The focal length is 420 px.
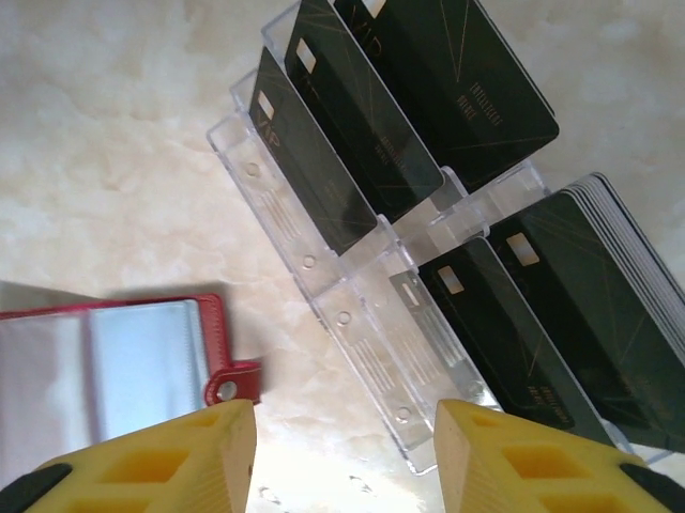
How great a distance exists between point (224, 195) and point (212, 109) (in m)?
0.050

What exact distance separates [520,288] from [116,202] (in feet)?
0.736

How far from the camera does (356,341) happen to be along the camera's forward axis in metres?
0.233

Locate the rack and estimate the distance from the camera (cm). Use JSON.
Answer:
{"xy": [364, 332], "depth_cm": 23.3}

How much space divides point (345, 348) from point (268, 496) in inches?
3.78

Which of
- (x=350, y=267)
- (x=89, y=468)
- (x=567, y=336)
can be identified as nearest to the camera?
(x=89, y=468)

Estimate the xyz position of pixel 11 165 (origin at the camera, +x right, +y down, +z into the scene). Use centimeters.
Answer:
(-20.1, -5.8, 25.3)

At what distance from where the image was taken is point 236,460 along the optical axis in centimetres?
8.0

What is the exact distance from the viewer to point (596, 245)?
0.113 metres

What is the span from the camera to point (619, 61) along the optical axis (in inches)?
8.68

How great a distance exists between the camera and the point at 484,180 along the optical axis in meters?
0.142

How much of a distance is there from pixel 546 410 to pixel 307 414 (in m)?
0.131

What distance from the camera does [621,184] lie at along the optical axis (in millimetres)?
221

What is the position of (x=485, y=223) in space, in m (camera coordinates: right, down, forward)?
(0.047, -0.012, 0.139)

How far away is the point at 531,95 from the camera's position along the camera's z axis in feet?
0.387

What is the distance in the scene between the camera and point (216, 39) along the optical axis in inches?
9.48

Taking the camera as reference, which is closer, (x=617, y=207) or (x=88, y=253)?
(x=617, y=207)

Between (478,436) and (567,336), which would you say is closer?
(478,436)
